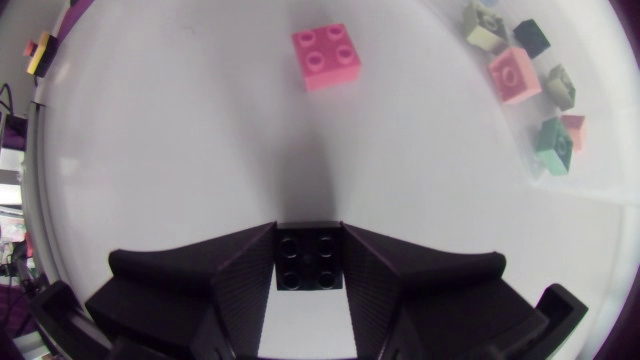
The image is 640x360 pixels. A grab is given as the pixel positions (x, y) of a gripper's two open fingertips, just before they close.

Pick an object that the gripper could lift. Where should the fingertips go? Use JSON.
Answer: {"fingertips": [[280, 74], [367, 52]]}

